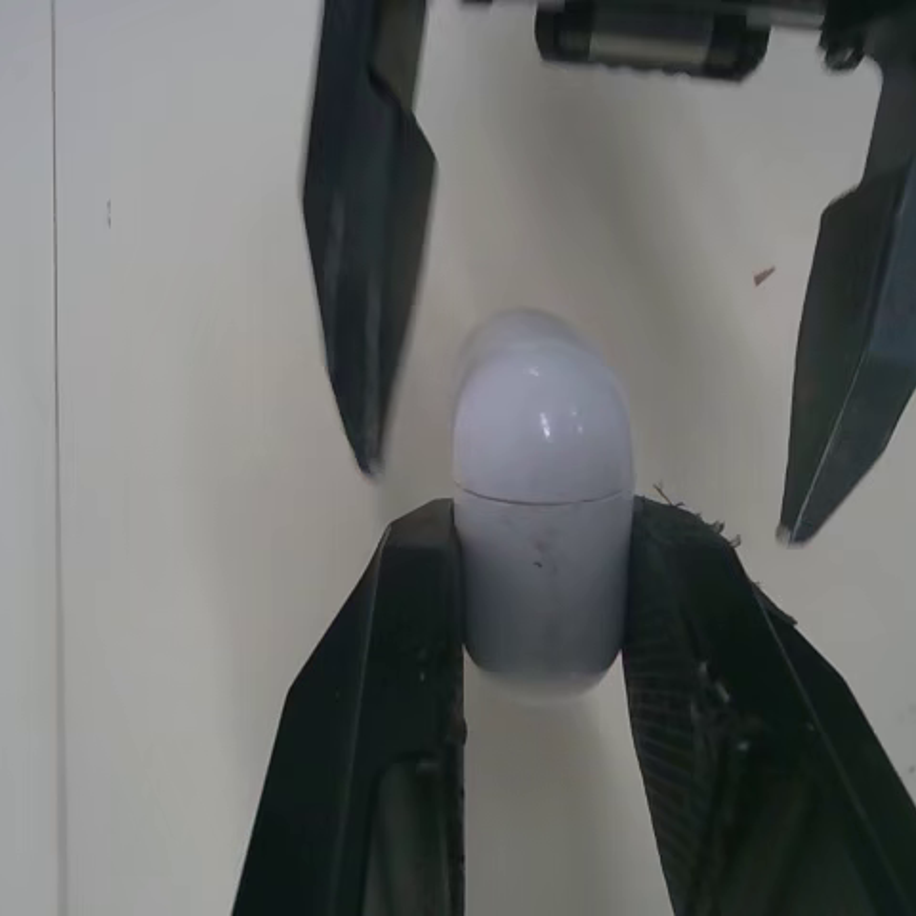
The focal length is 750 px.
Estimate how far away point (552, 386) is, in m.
0.078
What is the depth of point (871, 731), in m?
0.061
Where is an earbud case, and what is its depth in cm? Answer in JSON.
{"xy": [533, 552], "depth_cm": 7.6}
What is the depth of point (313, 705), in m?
0.064
